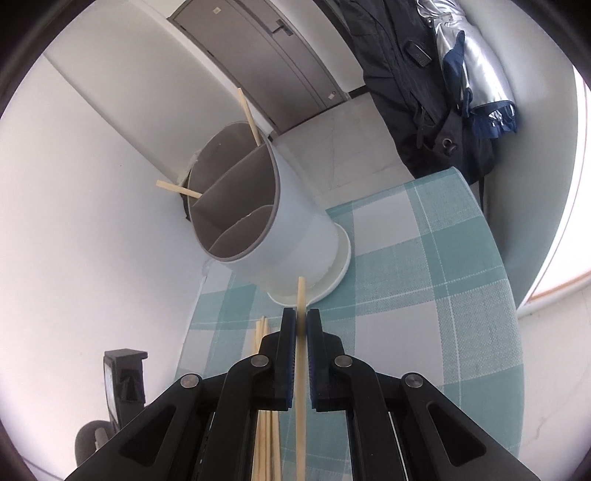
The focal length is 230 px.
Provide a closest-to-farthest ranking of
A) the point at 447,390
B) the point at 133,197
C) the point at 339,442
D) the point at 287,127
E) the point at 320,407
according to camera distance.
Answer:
the point at 320,407
the point at 447,390
the point at 339,442
the point at 133,197
the point at 287,127

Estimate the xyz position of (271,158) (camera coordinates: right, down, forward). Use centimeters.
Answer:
(-2.4, -7.7, 16.5)

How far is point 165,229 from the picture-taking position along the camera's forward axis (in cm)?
103.6

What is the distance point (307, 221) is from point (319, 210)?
0.088 feet

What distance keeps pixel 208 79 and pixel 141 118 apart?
104.6cm

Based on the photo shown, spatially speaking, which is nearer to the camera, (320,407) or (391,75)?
(320,407)

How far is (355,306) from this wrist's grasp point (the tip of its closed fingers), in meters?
0.095

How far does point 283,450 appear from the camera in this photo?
0.505 ft

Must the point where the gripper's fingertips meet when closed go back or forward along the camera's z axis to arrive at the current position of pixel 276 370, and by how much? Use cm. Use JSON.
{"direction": "back", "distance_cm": 5.4}

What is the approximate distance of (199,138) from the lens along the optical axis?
1.384 meters

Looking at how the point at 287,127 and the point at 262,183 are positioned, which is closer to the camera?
the point at 262,183

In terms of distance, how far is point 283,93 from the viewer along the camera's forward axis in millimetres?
1880

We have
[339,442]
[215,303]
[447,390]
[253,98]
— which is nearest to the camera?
[447,390]

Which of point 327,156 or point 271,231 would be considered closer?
point 271,231

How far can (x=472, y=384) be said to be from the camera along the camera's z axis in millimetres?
108

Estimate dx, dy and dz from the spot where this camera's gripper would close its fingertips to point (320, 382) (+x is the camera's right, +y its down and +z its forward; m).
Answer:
(0.005, 0.007, -0.059)

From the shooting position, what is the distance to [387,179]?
917mm

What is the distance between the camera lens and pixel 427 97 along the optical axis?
213mm

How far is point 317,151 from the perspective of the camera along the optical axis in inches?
58.12

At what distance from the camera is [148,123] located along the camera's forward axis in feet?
3.304

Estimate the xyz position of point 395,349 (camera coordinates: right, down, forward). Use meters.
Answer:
(0.075, 0.075, 0.164)

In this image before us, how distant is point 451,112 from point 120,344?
1241 mm

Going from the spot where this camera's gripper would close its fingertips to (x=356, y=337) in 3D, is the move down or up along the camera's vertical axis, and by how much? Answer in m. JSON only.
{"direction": "down", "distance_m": 0.035}

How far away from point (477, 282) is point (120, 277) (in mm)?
1157

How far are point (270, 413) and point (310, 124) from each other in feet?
7.410

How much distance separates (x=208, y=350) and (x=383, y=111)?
17.32 inches

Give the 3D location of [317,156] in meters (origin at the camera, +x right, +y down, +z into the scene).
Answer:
(0.103, -0.672, 1.422)
